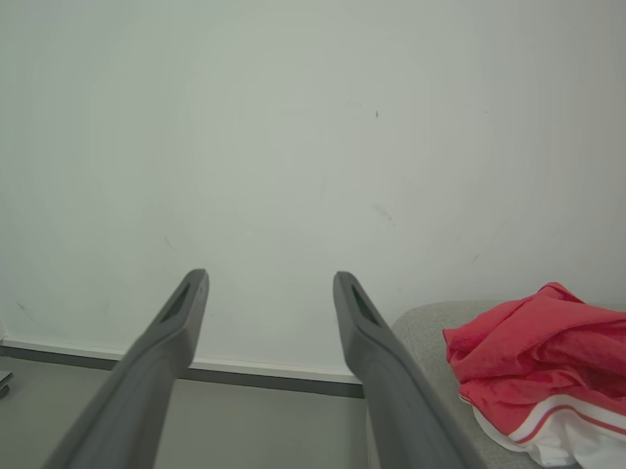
Give the range difference of the seat at pixel (418, 326) relative to the clothing at pixel (569, 352). (in centimeters)

Depth difference is 20.0 cm.

Measure the point at (121, 243) to the clothing at pixel (569, 352), straight line. (in centimeters)

approx 71.8 cm

Assess if the point at (121, 243) is at a larger distance from the camera than the point at (477, 84).

yes

Am I right that the point at (304, 434) is closer to the camera than the point at (223, 57), or not?

no

If I'm looking through this camera, how far away is the point at (415, 130) in centimeters?

Roughly 53.1 cm.

